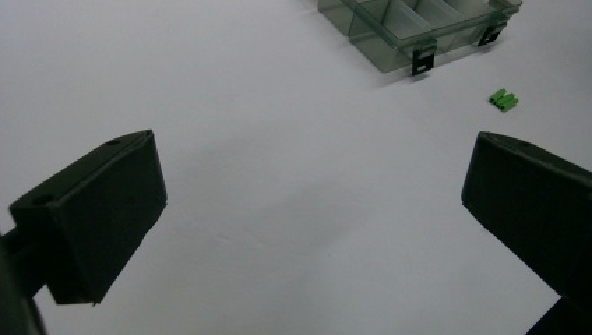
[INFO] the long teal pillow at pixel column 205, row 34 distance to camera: long teal pillow not visible
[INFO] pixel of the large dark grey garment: not in view
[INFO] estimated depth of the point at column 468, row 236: 21.7 centimeters
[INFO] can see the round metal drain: 0
